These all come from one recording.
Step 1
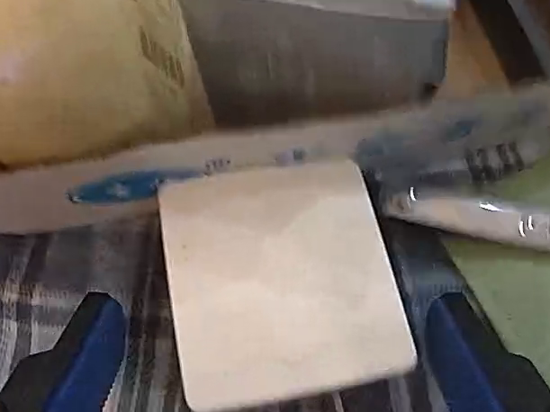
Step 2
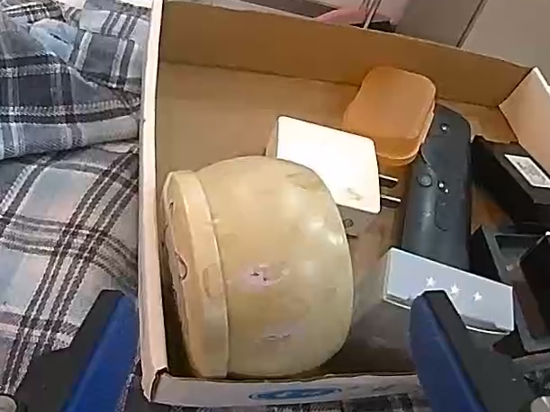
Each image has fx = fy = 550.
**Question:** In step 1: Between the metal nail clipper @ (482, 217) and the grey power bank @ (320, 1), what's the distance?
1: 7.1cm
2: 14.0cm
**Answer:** 1

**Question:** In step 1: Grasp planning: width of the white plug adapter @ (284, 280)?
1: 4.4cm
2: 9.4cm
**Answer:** 1

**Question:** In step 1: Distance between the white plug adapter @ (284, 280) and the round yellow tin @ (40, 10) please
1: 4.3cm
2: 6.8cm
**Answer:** 2

